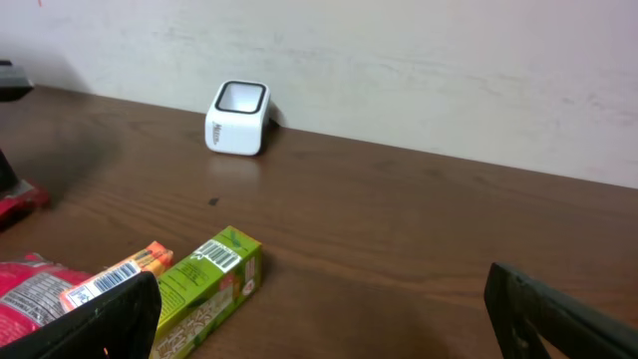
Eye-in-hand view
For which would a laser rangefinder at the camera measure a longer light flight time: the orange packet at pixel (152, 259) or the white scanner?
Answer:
The white scanner.
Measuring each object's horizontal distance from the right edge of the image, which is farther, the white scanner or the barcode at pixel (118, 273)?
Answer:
The barcode.
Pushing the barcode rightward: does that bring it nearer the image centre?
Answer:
Yes.
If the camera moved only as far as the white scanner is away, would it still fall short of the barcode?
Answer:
No.
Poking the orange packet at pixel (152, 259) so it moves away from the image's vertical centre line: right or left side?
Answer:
Right.
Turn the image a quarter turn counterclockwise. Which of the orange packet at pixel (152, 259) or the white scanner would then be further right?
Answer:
The orange packet.
